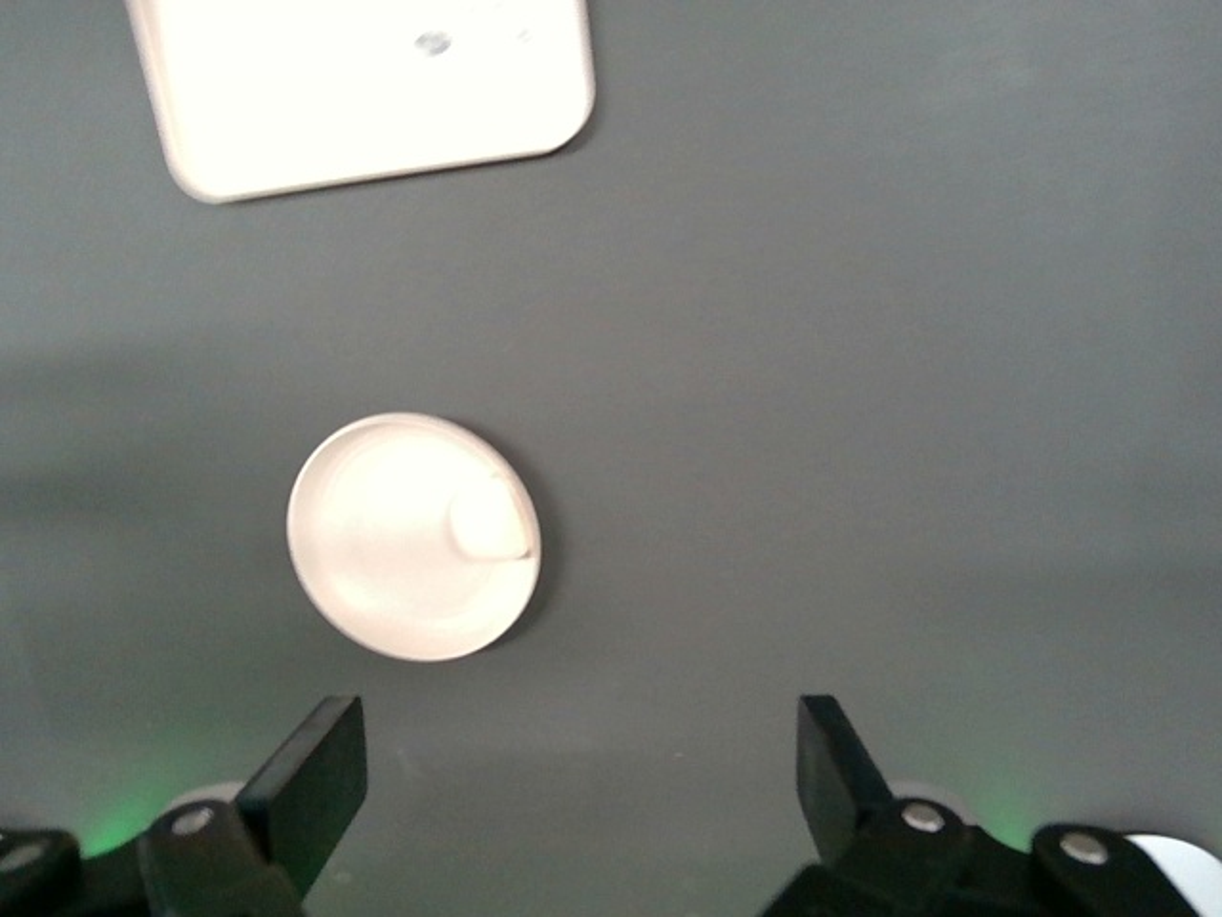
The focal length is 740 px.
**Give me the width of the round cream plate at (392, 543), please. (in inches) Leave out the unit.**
7.7

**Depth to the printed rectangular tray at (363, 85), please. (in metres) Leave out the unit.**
0.498

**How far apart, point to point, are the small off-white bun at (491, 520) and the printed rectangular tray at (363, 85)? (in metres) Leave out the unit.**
0.315

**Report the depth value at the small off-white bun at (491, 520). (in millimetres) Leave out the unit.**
553

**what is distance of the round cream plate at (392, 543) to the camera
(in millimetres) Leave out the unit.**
579

